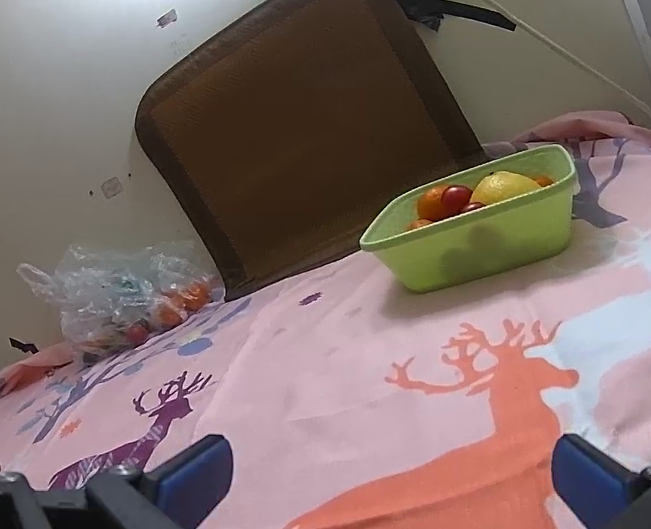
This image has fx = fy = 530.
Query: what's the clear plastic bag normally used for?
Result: Holding or carrying items
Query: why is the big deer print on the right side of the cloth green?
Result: It isn't green, the big deer print on the right is orange.
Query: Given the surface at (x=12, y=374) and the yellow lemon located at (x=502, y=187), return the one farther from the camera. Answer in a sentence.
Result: Between the surface at (x=12, y=374) and the yellow lemon located at (x=502, y=187), the more distant from the lens is the surface at (x=12, y=374).
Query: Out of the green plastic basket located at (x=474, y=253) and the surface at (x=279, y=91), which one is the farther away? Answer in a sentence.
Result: As for the green plastic basket located at (x=474, y=253) and the surface at (x=279, y=91), the farther away is the surface at (x=279, y=91).
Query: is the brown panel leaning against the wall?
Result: Yes, the brown panel is propped up against the wall.
